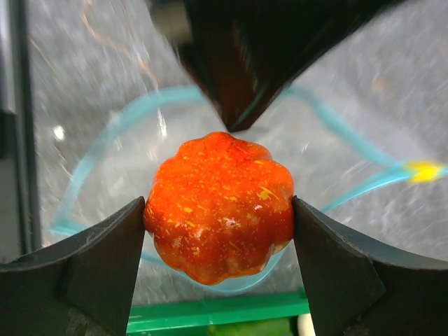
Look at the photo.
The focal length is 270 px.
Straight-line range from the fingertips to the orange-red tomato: 29mm.
